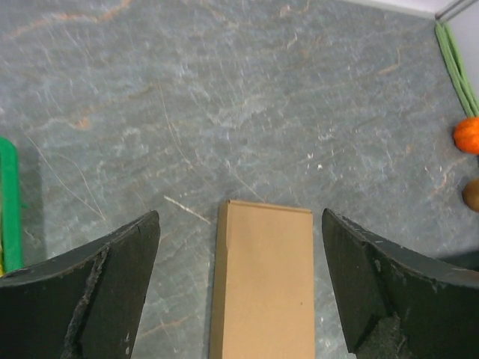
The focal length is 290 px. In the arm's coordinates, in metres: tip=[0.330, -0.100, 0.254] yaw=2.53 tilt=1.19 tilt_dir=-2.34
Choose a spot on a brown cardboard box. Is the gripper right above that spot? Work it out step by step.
Brown cardboard box: at (263, 287)
Going straight down, the gripper lands at: (168, 247)
Error right in the picture ≈ 0.115 m
Error up in the picture ≈ -0.047 m
Picture right, in the arm's axes = (cos(yaw), sin(yaw)) = (cos(2.53), sin(2.53)) = (-0.819, 0.574)
Picture up, in the arm's axes = (-sin(yaw), cos(yaw)) = (-0.574, -0.819)
Move = error right * picture right + error up * picture up = 0.115 * (-0.819, 0.574) + (-0.047) * (-0.574, -0.819) = (-0.067, 0.105) m
New position = tip + move = (0.330, -0.100) + (-0.067, 0.105) = (0.263, 0.005) m
Length of the move = sqrt((-0.067)^2 + 0.105^2) = 0.125 m
Lined up (within 0.02 m)? 0.125 >= 0.02, so no
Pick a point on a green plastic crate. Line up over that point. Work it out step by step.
Green plastic crate: at (10, 222)
Going straight down, the gripper lands at: (168, 247)
Error right in the picture ≈ -0.150 m
Error up in the picture ≈ 0.015 m
Picture right, in the arm's axes = (cos(yaw), sin(yaw)) = (cos(2.53), sin(2.53)) = (-0.819, 0.574)
Picture up, in the arm's axes = (-sin(yaw), cos(yaw)) = (-0.574, -0.819)
Move = error right * picture right + error up * picture up = -0.150 * (-0.819, 0.574) + 0.015 * (-0.574, -0.819) = (0.114, -0.098) m
New position = tip + move = (0.330, -0.100) + (0.114, -0.098) = (0.444, -0.198) m
Length of the move = sqrt(0.114^2 + (-0.098)^2) = 0.150 m
Lined up to begin with (within 0.02 m)? 0.150 >= 0.02, so no
